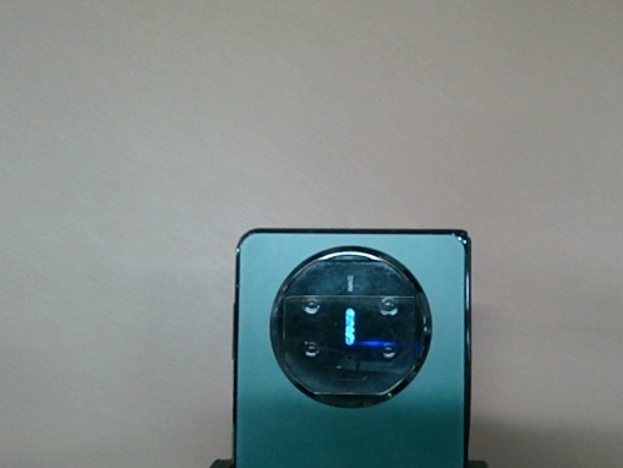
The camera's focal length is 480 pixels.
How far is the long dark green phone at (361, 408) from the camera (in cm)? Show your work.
Real size: about 6.8 cm
Edge pixels: (235, 408), (467, 409)
Size in the image = sqrt((467 - 235)^2 + (409 - 408)^2) = 232 px
Distance = focal length * real size / size in the image = 480 * 6.8 / 232 = 14.1 cm
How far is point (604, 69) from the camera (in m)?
0.242
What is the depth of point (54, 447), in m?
0.210
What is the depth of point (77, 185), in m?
0.220
